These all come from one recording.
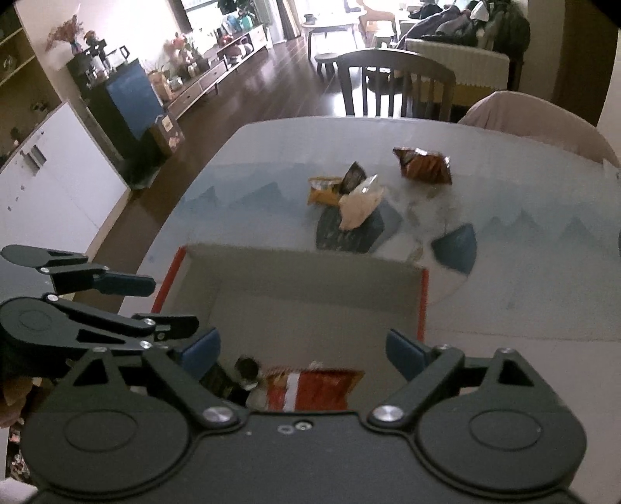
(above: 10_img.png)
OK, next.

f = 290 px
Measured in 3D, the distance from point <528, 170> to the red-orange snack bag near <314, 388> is 1.8 ft.
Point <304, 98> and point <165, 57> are 5.2 ft apart.
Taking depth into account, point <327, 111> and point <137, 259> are 5.7 ft apart.
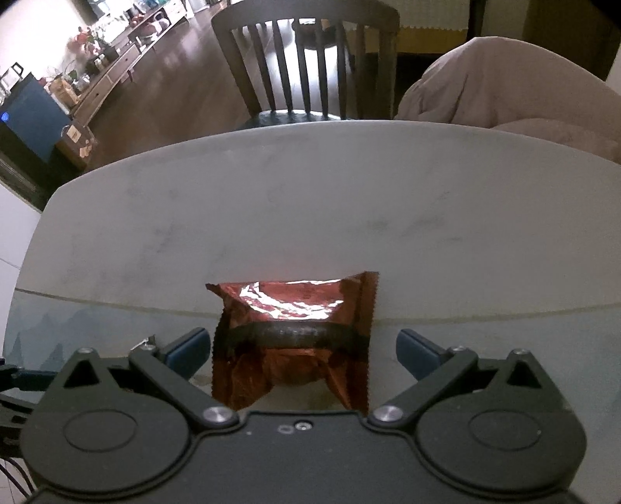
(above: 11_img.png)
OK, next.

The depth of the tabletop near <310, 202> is 0.7 ft.
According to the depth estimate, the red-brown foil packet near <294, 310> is 0.4 ft from the camera.
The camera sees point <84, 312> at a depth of 0.8 ft.
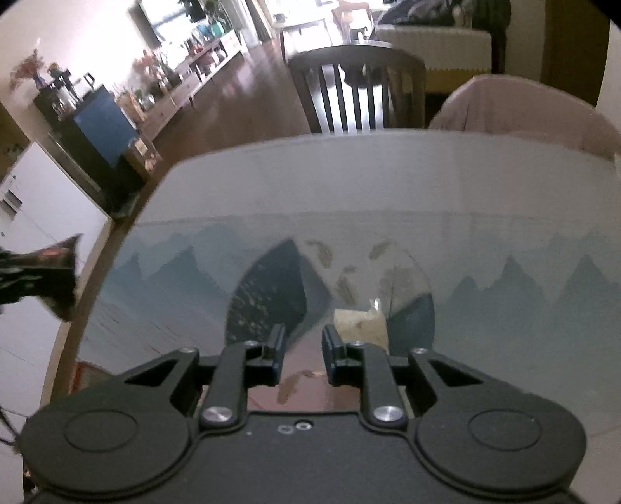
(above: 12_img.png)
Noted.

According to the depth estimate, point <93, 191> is 5.5 ft from the camera.
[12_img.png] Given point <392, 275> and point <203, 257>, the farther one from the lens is point <203, 257>.
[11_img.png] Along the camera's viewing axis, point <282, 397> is 0.6 ft out.
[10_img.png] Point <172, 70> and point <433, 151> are 9.9 ft apart.
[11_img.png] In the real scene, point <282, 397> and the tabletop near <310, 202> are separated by 0.5 ft, point to point.
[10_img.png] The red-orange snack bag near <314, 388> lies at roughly 0.8 ft from the camera.
